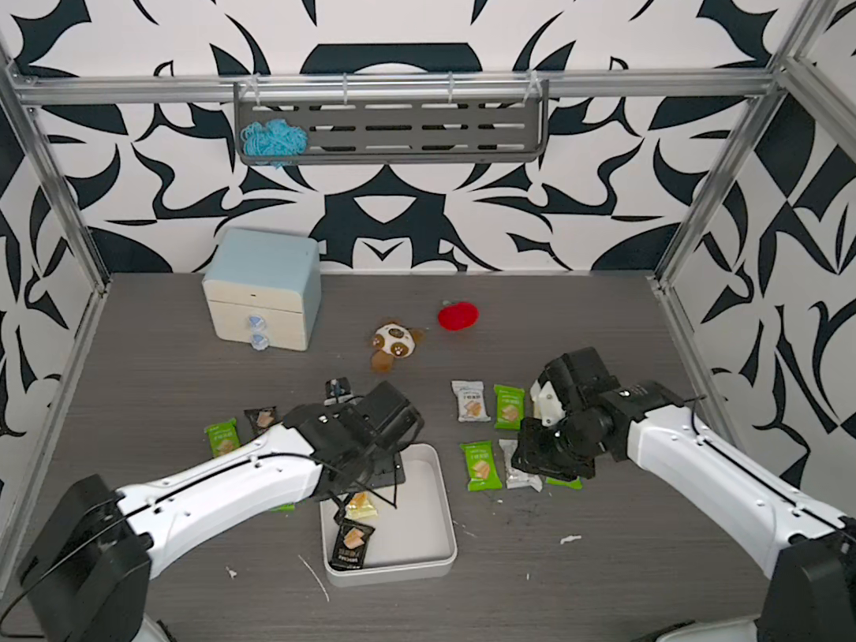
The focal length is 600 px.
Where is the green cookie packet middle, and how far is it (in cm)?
(479, 456), 95.5 cm
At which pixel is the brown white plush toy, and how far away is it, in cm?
(393, 340), 108.2 cm
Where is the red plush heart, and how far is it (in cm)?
(461, 316), 114.0 cm
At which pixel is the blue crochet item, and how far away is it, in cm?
(277, 140), 92.5 cm
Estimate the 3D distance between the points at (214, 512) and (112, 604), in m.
0.098
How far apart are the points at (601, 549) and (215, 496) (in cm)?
63.9
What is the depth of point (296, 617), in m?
0.820
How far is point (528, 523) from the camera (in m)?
0.903
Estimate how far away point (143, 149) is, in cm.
103.6
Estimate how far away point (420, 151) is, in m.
0.957
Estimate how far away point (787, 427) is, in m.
0.937
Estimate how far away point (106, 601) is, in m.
0.418
